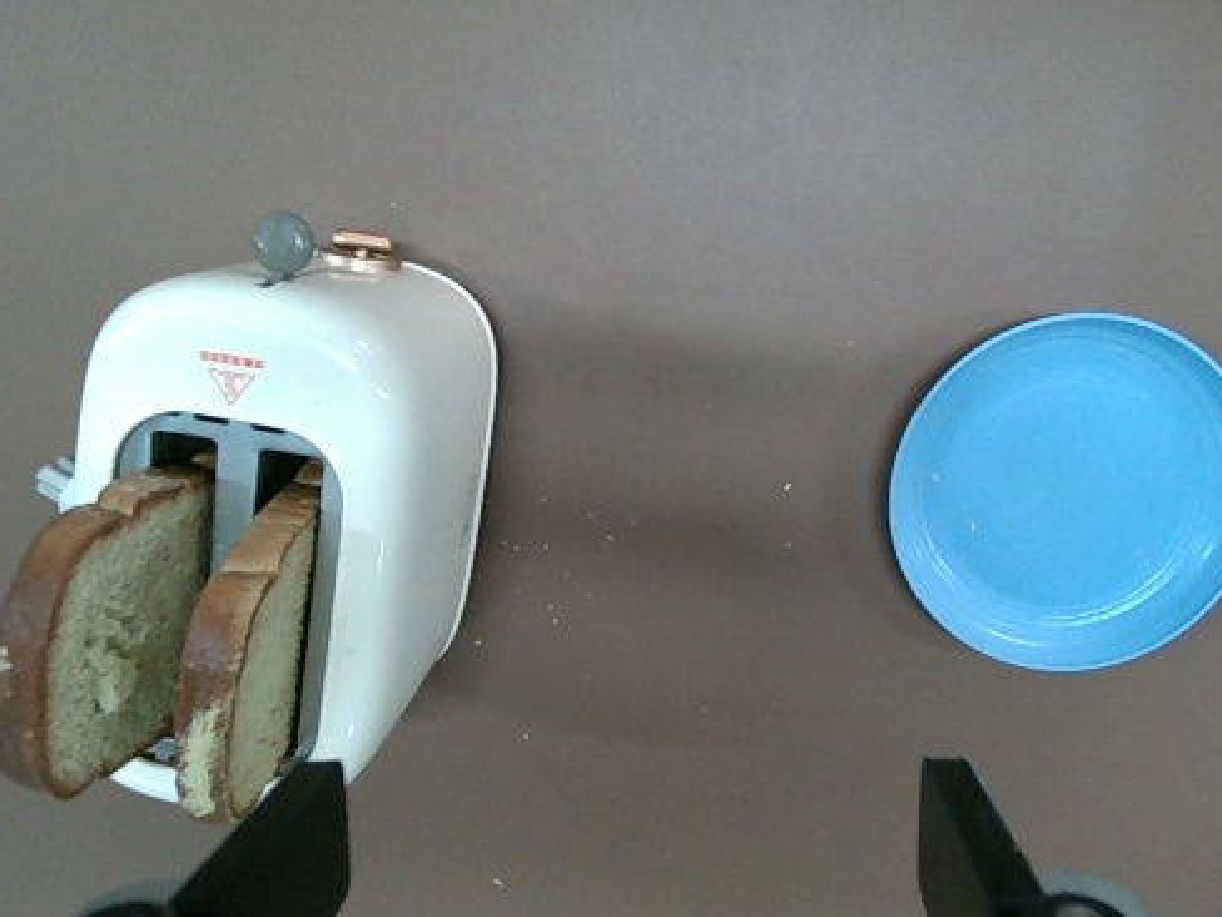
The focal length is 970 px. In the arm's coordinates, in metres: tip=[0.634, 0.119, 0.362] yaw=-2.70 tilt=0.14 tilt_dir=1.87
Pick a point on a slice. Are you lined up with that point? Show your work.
Slice: at (103, 590)
Where the gripper would land: (693, 370)
Offset right in the picture ≈ -0.197 m
Offset up in the picture ≈ -0.032 m
Picture right, in the arm's axes = (cos(yaw), sin(yaw)) = (cos(-2.70), sin(-2.70)) = (-0.904, -0.427)
Picture up, in the arm's axes = (-sin(yaw), cos(yaw)) = (0.427, -0.904)
Move = offset right × picture right + offset up × picture up = -0.197 × (-0.904, -0.427) + (-0.032) × (0.427, -0.904) = (0.164, 0.113) m
Target = tip + move = (0.634, 0.119) + (0.164, 0.113) = (0.798, 0.232) m
Length of the move = √(0.164² + 0.113²) = 0.199 m
Lined up (within 0.02 m)? 0.199 ≥ 0.02, so no
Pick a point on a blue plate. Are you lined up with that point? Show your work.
Blue plate: at (1078, 477)
Where the gripper would land: (693, 370)
Offset right in the picture ≈ 0.209 m
Offset up in the picture ≈ -0.062 m
Picture right, in the arm's axes = (cos(yaw), sin(yaw)) = (cos(-2.70), sin(-2.70)) = (-0.904, -0.427)
Picture up, in the arm's axes = (-sin(yaw), cos(yaw)) = (0.427, -0.904)
Move = offset right × picture right + offset up × picture up = 0.209 × (-0.904, -0.427) + (-0.062) × (0.427, -0.904) = (-0.215, -0.033) m
Target = tip + move = (0.634, 0.119) + (-0.215, -0.033) = (0.419, 0.086) m
Length of the move = √((-0.215)² + (-0.033)²) = 0.218 m
Lined up (within 0.02 m)? 0.218 ≥ 0.02, so no
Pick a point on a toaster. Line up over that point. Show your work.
Toaster: at (344, 357)
Where the gripper would land: (693, 370)
Offset right in the picture ≈ -0.125 m
Offset up in the picture ≈ 0.038 m
Picture right, in the arm's axes = (cos(yaw), sin(yaw)) = (cos(-2.70), sin(-2.70)) = (-0.904, -0.427)
Picture up, in the arm's axes = (-sin(yaw), cos(yaw)) = (0.427, -0.904)
Move = offset right × picture right + offset up × picture up = -0.125 × (-0.904, -0.427) + 0.038 × (0.427, -0.904) = (0.129, 0.019) m
Target = tip + move = (0.634, 0.119) + (0.129, 0.019) = (0.763, 0.138) m
Length of the move = √(0.129² + 0.019²) = 0.130 m
Lined up before moving (within 0.02 m)? 0.130 ≥ 0.02, so no
